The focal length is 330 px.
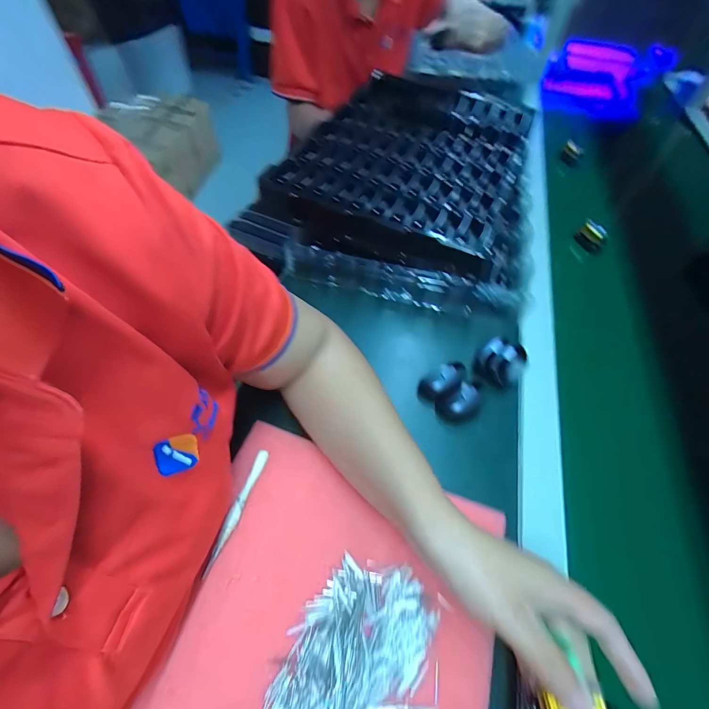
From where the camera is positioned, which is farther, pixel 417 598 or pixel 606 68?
pixel 606 68

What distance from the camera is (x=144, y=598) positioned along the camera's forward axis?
0.640 ft

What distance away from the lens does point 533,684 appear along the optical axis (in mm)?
220

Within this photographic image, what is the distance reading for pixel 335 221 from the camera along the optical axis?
45.3 centimetres

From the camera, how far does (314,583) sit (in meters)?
0.28

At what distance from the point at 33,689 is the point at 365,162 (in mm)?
615

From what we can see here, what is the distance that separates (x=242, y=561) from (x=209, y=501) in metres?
0.08

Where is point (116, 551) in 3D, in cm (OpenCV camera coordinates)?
(-13.1, 10.8, 18.3)

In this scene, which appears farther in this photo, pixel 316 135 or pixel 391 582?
pixel 316 135

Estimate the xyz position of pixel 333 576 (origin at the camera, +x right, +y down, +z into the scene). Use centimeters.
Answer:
(-1.8, 18.6, 28.0)

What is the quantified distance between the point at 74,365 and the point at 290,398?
20.2cm

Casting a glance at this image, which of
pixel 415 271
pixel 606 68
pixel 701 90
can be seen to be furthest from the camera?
pixel 606 68

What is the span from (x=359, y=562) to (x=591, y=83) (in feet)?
5.67

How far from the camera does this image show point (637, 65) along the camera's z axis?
1066 millimetres

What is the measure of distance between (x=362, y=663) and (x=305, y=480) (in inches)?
5.54

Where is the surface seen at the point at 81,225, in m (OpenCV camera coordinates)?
(-0.116, -0.055, 0.142)

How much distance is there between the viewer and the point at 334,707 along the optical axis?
235 mm

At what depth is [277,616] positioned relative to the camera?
0.26 metres

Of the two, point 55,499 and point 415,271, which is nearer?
point 55,499

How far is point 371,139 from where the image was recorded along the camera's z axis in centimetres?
55.5

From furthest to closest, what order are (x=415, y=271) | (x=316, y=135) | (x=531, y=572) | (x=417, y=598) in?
(x=316, y=135)
(x=415, y=271)
(x=417, y=598)
(x=531, y=572)

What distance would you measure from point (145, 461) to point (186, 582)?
101 mm

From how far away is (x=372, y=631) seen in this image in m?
0.26
